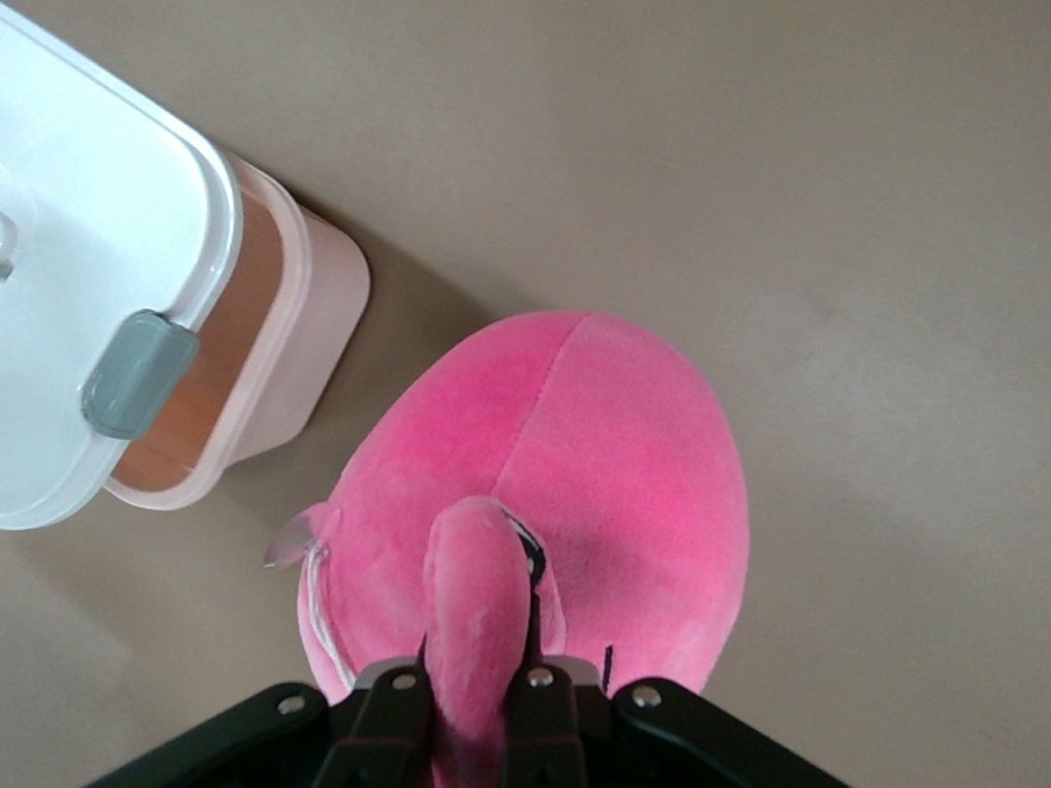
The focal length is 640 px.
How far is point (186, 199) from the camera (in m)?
0.32
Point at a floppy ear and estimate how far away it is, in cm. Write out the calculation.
Pixel: (477, 575)
Edge pixels: (426, 642), (524, 642)
Span in pixels = 524 - 426 = 98 px
Physical span ≈ 1.9 cm
Depth = focal length × physical span / span in pixels = 640 × 1.9 / 98 = 12.4 cm
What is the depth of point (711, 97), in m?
0.45
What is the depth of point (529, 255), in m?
0.49
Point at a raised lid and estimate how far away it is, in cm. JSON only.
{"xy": [81, 247], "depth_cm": 33.8}
